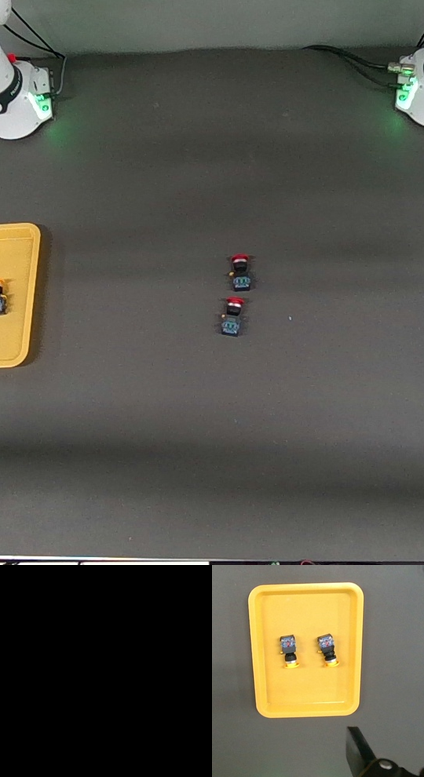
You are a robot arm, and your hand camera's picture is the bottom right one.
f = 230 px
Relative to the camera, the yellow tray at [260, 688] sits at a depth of 59 centimetres.
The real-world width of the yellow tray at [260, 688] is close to 27 centimetres.
